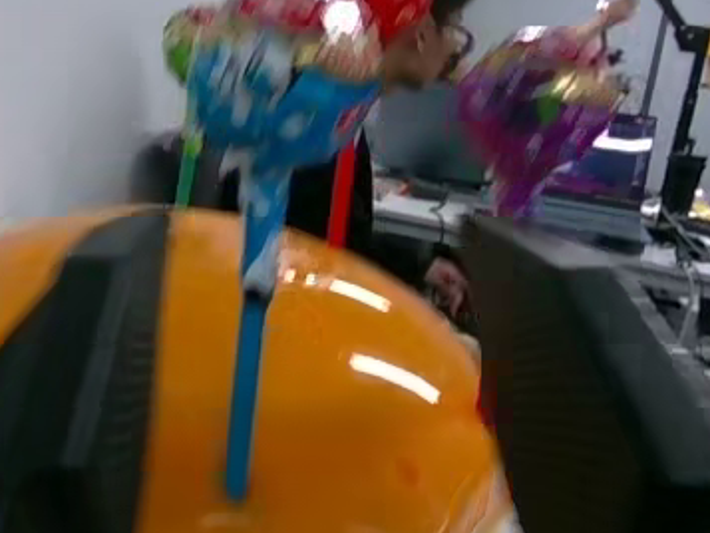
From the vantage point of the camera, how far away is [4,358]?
0.067 metres

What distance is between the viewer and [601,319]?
0.078 metres

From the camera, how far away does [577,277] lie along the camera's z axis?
8.0 centimetres

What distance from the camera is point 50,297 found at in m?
0.073

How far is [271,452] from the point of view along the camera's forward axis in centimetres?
11.2

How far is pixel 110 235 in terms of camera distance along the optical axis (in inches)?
3.29

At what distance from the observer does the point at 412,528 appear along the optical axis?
0.381 feet

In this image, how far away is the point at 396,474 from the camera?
0.387 feet

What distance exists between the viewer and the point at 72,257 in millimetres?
77
